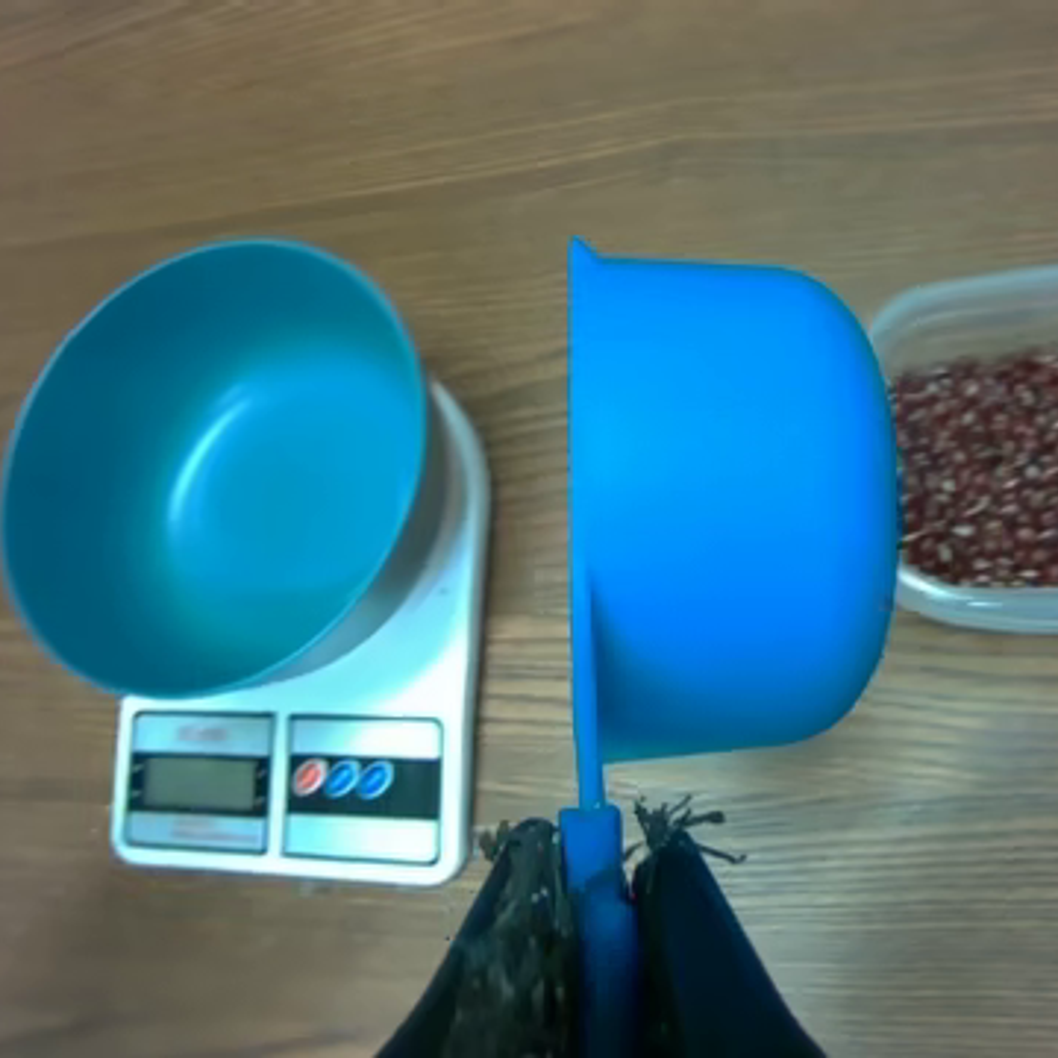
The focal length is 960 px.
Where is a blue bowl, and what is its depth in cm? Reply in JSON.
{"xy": [216, 456], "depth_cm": 40.4}
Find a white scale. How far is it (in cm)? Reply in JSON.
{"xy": [295, 777], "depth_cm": 37.9}
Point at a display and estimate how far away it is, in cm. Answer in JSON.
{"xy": [210, 783], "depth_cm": 38.6}
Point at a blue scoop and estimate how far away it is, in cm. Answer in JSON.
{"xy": [733, 421], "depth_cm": 10.2}
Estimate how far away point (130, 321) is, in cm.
36.7
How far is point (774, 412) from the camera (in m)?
0.104
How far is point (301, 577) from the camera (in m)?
0.385
